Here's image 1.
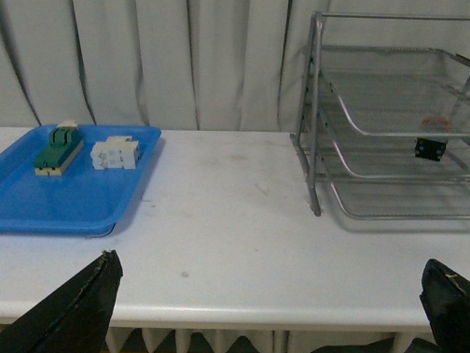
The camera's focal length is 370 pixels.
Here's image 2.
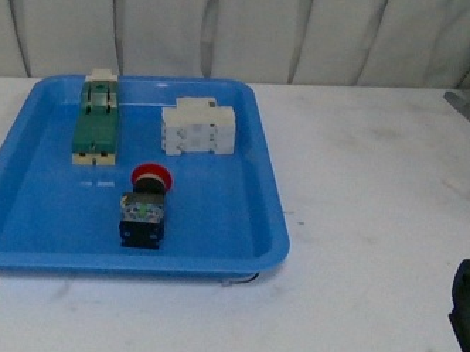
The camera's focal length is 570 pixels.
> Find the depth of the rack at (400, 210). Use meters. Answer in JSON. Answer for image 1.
{"answer_m": 0.557}
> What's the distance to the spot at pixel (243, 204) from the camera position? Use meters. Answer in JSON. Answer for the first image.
{"answer_m": 0.563}
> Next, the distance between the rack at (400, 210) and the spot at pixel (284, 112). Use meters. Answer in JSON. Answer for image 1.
{"answer_m": 0.289}
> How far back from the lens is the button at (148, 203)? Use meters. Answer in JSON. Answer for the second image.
{"answer_m": 0.475}
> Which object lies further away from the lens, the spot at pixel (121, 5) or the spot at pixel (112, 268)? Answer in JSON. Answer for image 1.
{"answer": "spot at pixel (121, 5)"}
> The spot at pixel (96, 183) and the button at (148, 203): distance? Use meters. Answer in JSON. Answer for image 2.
{"answer_m": 0.091}
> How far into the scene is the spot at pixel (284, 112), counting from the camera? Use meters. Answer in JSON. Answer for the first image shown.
{"answer_m": 0.731}
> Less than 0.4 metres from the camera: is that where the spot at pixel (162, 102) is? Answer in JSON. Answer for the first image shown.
{"answer": false}
